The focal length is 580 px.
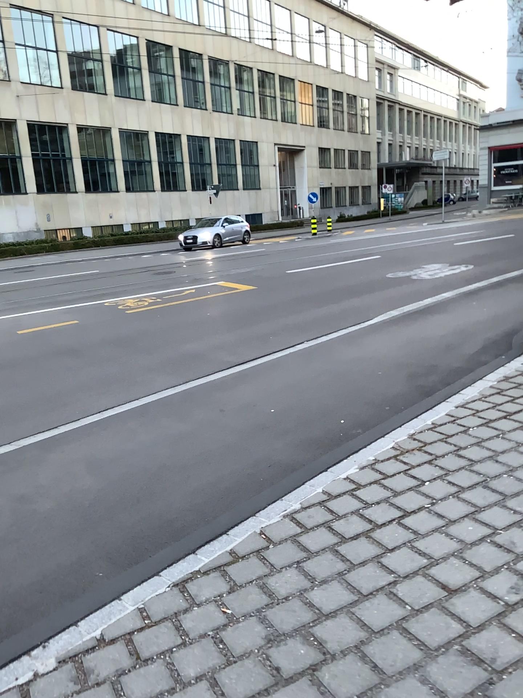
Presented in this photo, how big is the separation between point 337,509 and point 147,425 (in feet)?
6.94

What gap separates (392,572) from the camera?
8.16 ft

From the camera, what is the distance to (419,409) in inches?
174

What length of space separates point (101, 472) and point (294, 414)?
1.53 m

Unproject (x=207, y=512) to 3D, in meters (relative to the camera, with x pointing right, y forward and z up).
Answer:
(-0.30, 3.21, -0.95)

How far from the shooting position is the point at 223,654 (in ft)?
7.04

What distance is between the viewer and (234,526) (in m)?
3.05

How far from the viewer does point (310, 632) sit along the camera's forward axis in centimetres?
220

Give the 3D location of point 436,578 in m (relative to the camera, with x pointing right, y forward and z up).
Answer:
(0.73, 2.41, -0.98)

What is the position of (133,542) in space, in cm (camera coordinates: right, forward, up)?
(-65, 297, -104)

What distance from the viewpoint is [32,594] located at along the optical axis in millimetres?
2641

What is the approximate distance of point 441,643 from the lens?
2059 millimetres

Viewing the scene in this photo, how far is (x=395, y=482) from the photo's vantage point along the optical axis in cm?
331

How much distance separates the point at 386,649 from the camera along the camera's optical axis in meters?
2.07

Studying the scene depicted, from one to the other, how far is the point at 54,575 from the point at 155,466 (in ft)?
3.94

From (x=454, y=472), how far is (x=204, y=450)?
1695 millimetres

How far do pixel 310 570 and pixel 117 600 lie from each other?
0.86 m

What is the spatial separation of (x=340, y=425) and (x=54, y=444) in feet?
7.36
